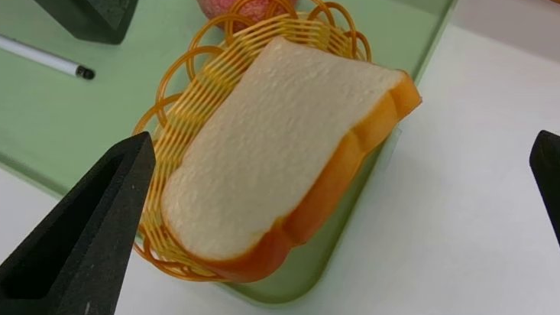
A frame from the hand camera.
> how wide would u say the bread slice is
12.8 cm
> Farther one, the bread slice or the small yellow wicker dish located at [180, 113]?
the small yellow wicker dish
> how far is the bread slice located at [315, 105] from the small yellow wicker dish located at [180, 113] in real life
9.1 cm
